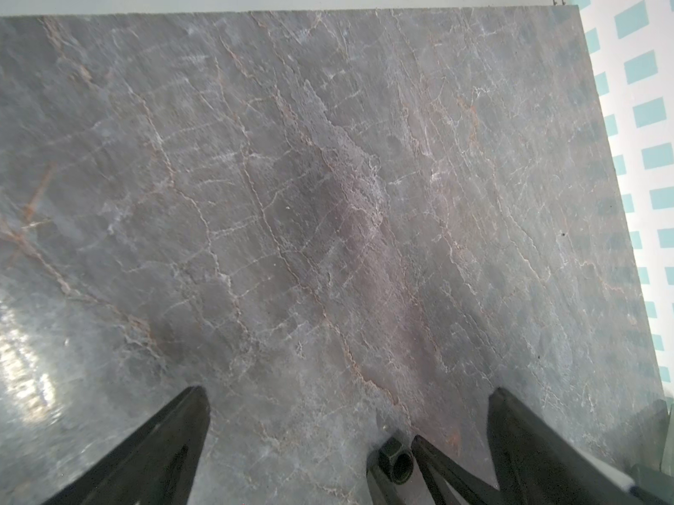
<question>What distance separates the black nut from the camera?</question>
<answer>7.2 inches</answer>
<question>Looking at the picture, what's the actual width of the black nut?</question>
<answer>1.0 inches</answer>
